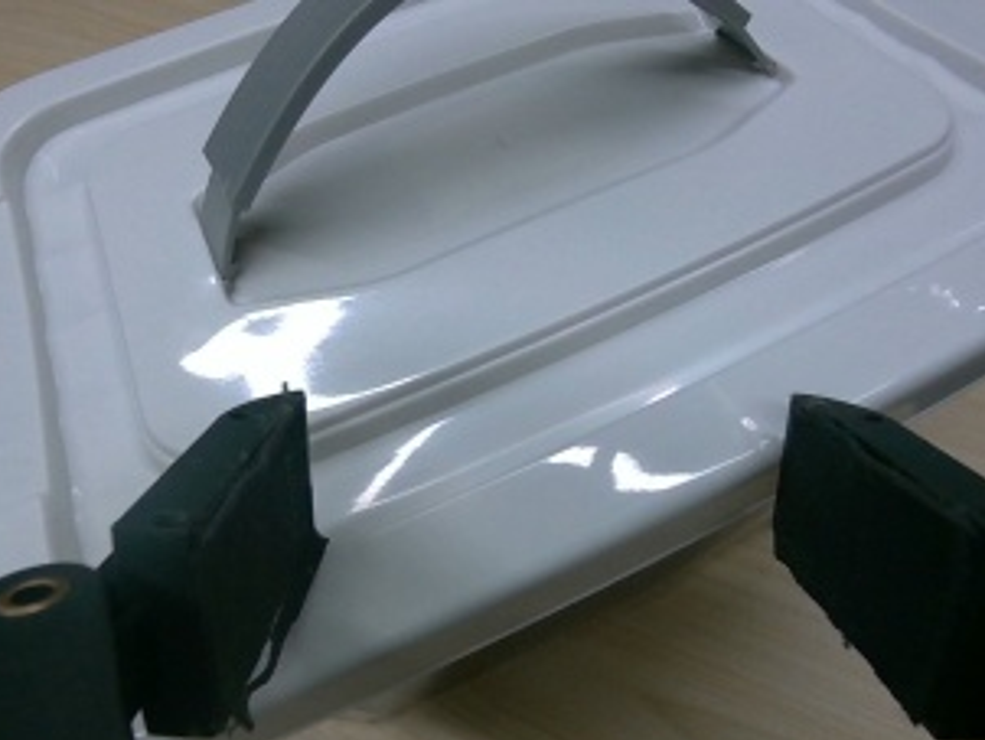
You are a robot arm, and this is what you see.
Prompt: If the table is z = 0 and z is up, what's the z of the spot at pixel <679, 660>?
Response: ~0 millimetres.

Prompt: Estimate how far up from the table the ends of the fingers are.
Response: ~129 millimetres.

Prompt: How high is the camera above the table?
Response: ~227 millimetres.

